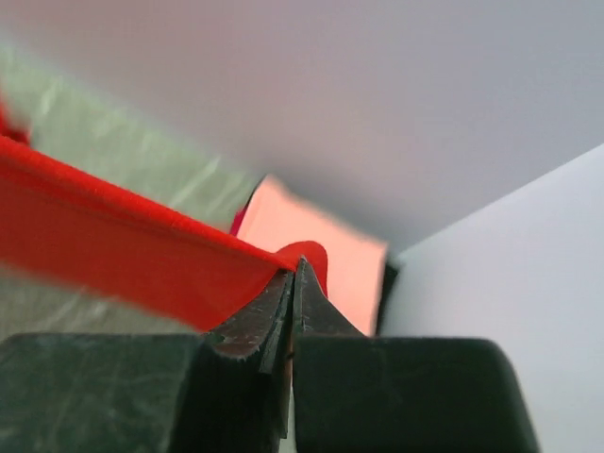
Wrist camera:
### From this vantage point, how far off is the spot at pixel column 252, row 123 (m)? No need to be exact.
About 0.52 metres from the camera.

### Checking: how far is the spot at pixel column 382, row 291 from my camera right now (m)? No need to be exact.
Somewhere near 0.64 metres.

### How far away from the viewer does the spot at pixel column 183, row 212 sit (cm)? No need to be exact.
That's 54 centimetres.

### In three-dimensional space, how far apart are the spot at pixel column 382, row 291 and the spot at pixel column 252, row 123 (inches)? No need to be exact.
Estimated: 14 inches.

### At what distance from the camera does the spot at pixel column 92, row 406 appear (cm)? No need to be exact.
I'd estimate 3 centimetres.

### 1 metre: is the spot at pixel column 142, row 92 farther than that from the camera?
No.

